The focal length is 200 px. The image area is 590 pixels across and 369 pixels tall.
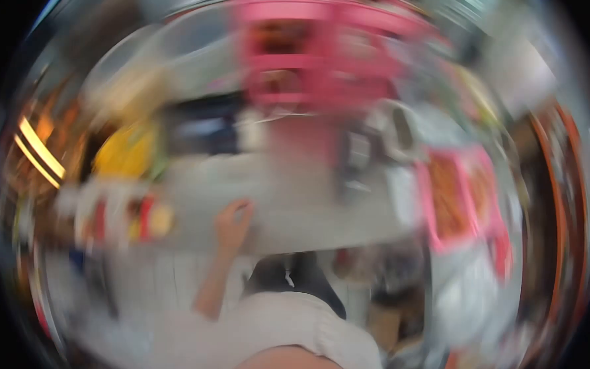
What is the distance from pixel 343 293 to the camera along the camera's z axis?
1.15 meters

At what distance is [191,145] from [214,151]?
7.1 cm

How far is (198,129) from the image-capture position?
51.4 centimetres

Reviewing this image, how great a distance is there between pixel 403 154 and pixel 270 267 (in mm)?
1007

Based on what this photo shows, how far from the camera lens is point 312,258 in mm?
1195

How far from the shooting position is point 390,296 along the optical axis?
0.82 meters

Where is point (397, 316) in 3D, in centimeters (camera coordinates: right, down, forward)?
(49.5, 63.8, 74.0)

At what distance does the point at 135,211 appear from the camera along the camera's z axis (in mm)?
418

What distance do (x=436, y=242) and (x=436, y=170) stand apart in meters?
0.20

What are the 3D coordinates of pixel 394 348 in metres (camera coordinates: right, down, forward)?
(0.505, 0.841, 0.691)

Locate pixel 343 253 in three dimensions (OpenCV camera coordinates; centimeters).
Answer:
(18.6, 26.3, 73.6)

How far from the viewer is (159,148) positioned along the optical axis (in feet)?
1.62

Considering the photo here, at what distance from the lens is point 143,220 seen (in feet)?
1.35

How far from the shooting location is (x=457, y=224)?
44.4 cm

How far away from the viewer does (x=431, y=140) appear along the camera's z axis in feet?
1.53
